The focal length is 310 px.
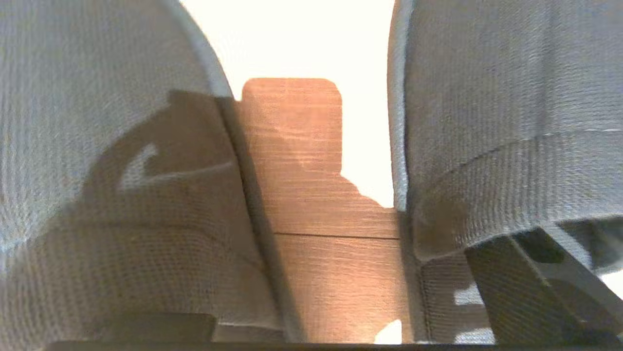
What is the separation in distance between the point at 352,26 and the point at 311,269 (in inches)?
4.14

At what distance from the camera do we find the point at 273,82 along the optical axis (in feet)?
0.430

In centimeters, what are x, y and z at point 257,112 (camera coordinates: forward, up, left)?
(13.1, 2.6, 2.3)

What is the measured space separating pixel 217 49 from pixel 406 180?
0.095 meters

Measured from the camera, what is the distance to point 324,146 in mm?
133

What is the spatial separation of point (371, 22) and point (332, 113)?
43mm

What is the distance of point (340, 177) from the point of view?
0.133 m

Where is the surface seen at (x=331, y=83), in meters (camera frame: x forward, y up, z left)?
(0.132, 0.039, -0.007)

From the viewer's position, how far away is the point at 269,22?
132mm

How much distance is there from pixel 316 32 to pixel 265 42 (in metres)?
0.022

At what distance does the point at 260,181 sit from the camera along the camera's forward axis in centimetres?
13.4

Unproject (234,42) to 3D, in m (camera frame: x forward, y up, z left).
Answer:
(0.131, 0.056, 0.033)

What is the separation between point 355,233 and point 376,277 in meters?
0.021

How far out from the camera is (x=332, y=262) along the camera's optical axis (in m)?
0.134

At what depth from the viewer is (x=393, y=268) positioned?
0.443ft

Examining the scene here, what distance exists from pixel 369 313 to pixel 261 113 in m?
0.096

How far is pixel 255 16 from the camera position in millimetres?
131

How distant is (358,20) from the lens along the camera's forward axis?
134mm
